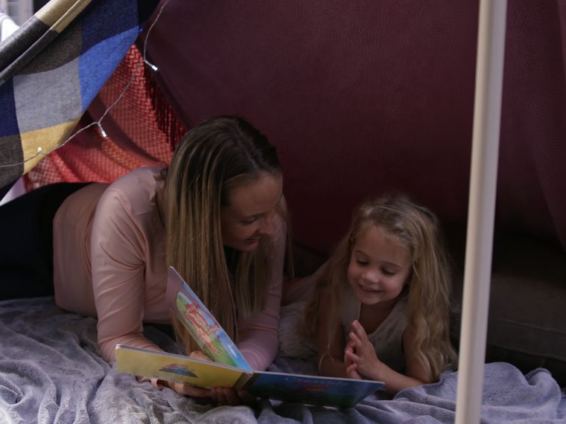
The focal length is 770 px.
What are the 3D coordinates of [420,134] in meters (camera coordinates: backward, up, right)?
(-1.55, 0.16, 0.27)

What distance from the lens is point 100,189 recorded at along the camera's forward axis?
147 centimetres

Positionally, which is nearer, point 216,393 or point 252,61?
point 216,393

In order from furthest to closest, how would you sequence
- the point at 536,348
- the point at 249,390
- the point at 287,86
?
the point at 287,86 → the point at 536,348 → the point at 249,390

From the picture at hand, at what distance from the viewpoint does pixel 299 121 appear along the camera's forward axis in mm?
1603

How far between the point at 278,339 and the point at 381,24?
0.60 metres

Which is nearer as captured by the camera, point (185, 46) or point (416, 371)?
point (416, 371)

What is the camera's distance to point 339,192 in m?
1.70

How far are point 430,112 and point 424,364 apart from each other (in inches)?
20.5

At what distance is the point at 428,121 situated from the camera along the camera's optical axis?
5.01ft

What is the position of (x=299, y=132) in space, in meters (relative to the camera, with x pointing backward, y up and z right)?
(-1.62, 0.17, 0.03)

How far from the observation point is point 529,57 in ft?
3.88

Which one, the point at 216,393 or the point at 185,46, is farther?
the point at 185,46

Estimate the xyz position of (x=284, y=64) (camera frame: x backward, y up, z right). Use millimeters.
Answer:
(-1522, 292, 2)

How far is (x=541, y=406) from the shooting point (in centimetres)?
116

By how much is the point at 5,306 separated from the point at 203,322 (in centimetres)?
68

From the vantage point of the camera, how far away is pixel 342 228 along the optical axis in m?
1.72

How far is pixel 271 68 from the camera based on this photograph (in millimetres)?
1534

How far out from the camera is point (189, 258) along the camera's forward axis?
1.16 m

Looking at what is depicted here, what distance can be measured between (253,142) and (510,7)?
0.43m

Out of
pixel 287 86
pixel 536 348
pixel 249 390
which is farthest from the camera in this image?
pixel 287 86

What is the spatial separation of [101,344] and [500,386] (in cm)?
64
